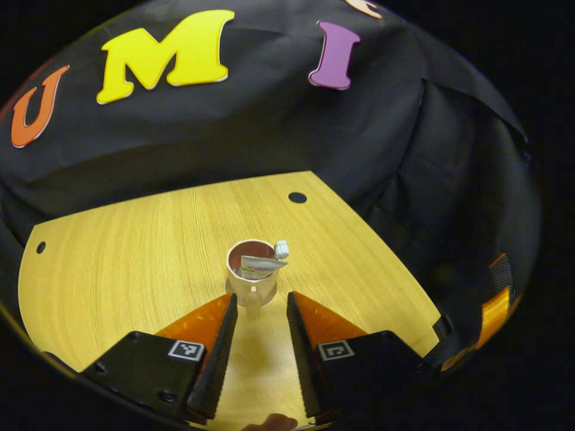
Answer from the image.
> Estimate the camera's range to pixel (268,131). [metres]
Approximately 0.417 m
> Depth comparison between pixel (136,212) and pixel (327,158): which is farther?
Pixel (327,158)
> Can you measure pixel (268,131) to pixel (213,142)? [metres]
Approximately 0.132 m
